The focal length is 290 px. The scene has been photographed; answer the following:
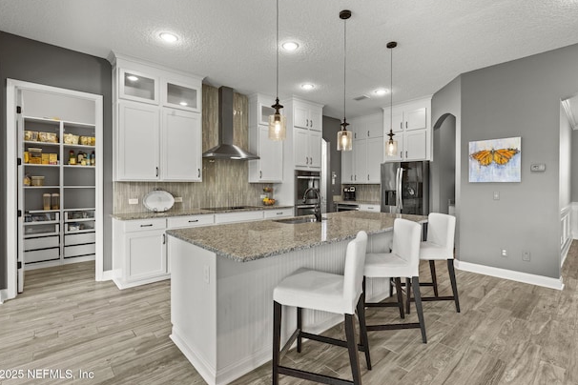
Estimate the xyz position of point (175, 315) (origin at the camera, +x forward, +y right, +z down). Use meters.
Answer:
(2.34, -0.89, 0.98)

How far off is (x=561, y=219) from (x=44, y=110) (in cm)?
755

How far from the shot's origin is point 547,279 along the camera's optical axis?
3.49 metres

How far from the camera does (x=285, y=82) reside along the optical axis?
14.6 ft

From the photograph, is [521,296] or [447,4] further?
[521,296]

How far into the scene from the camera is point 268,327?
2059 mm

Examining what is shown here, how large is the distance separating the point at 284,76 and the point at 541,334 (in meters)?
4.03

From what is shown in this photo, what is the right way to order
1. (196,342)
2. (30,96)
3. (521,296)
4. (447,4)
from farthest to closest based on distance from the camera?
1. (30,96)
2. (521,296)
3. (447,4)
4. (196,342)

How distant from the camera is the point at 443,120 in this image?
508cm

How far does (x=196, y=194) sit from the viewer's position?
15.1 feet

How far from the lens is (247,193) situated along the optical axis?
5.26 metres

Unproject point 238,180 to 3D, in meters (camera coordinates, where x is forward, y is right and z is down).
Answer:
(5.13, -0.88, -0.21)

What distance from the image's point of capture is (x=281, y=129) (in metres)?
2.42

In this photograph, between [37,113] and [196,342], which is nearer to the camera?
[196,342]

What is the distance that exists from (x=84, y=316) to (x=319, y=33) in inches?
142

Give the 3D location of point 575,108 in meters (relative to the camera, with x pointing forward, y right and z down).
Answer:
(5.15, 5.17, -1.52)

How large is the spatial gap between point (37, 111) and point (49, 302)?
3104 mm

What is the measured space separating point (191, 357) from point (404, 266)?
170cm

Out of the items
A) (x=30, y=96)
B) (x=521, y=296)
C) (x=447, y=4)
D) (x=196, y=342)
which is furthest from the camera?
(x=30, y=96)

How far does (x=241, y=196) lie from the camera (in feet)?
17.0

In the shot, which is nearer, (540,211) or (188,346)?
(188,346)

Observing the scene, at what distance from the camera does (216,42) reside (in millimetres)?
3230

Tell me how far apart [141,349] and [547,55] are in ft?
17.2
